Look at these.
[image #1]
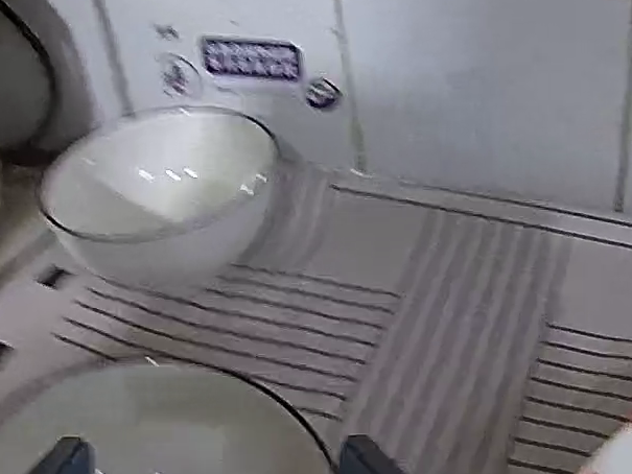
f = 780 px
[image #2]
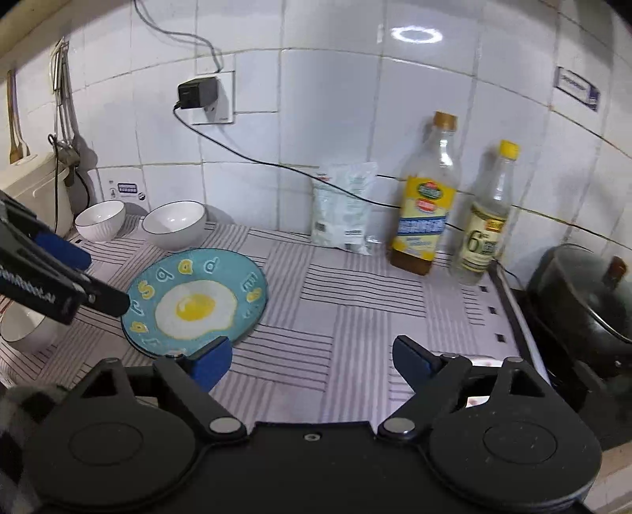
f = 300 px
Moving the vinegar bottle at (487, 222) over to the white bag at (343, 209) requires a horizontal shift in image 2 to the left.
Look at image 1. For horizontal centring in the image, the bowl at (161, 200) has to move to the right.
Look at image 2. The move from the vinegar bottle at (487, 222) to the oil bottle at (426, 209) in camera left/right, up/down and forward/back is 10 cm to the left, 2 cm up and 2 cm forward.
